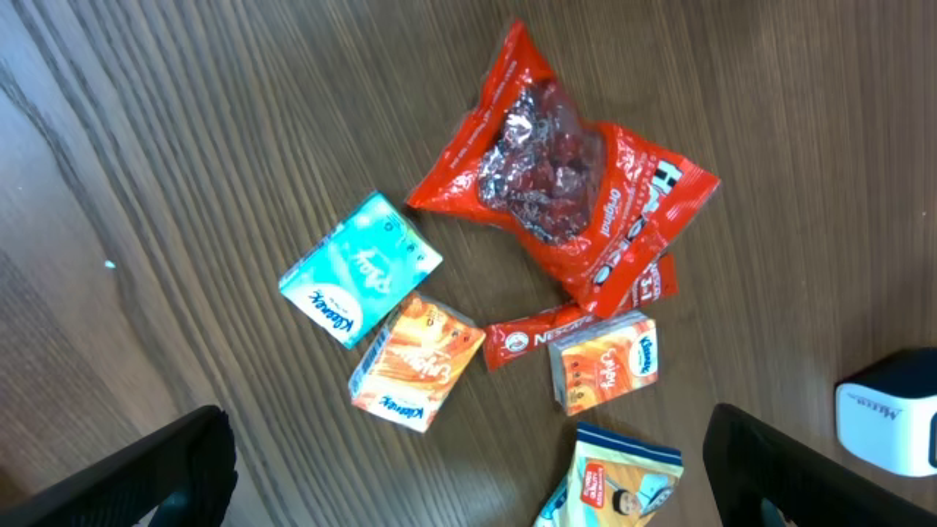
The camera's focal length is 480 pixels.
For a loop over y counting up from 0 in top-left-origin pixel coordinates, which is reached first, the packet at 425,346 or the teal tissue pack?
the teal tissue pack
In the camera image, does the teal tissue pack fail to be on the gripper's left?
no
A gripper heading camera-right to come level with the teal tissue pack halts here. Which error is this, stopped short or overshot?
overshot
